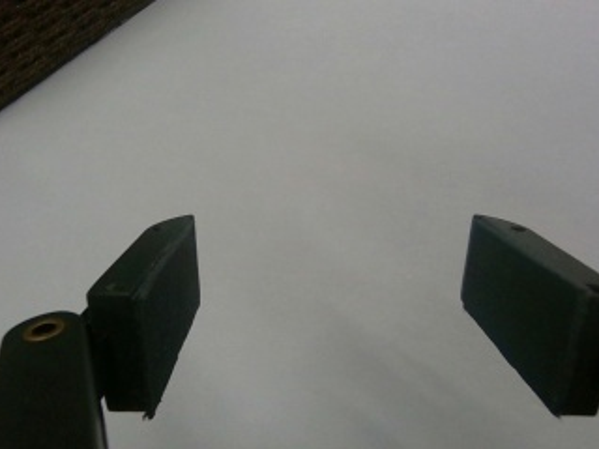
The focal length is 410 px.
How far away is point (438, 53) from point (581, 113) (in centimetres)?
8.3

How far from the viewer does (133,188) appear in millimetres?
232

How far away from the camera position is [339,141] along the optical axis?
0.218 meters

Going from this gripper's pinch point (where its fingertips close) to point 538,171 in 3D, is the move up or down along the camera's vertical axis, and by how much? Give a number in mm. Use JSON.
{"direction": "up", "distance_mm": 30}

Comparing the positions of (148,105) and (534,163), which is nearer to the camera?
(534,163)

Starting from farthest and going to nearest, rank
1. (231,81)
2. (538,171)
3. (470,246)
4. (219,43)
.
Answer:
(219,43) → (231,81) → (538,171) → (470,246)

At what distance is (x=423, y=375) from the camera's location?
148 millimetres

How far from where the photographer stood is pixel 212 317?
0.178 meters

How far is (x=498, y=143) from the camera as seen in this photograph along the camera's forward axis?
0.196 metres

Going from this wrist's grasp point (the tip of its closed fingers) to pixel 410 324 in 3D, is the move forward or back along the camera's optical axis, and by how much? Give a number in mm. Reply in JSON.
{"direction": "forward", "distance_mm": 46}

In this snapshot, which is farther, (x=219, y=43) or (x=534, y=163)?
(x=219, y=43)

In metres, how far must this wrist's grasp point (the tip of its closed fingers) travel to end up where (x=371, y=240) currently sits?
0.074

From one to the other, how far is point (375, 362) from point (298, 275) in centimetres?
4.9

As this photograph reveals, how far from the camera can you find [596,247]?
0.524ft

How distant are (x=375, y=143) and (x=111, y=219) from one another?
14.8 centimetres

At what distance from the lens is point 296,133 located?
228mm

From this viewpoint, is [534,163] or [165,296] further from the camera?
[534,163]

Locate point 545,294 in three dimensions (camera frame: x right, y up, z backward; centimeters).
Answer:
(4.5, -1.3, -7.5)

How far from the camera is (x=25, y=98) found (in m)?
0.308

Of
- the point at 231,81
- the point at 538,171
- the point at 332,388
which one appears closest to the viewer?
the point at 332,388

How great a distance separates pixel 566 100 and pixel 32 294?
28.6 cm

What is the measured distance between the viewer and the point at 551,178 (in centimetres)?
18.0

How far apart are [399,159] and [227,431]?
14.4cm

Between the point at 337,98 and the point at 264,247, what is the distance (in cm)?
10.3

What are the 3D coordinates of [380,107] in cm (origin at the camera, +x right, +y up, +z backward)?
(4.5, 6.5, -22.5)

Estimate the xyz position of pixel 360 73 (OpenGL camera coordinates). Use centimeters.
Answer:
(3.6, 9.0, -24.4)

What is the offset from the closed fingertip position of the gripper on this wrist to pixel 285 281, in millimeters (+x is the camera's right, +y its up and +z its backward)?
(-13, -19, -67)
